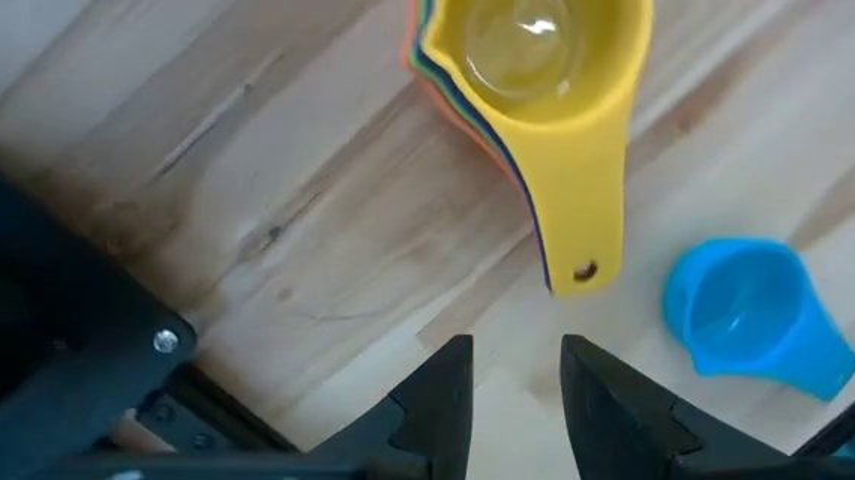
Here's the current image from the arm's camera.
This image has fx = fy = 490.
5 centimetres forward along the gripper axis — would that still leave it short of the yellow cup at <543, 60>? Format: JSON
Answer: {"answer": true}
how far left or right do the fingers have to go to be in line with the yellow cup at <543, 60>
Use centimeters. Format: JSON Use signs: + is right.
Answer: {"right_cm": 1.3}
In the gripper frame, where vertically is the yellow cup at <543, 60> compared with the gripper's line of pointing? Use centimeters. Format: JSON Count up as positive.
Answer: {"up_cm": 6.8}
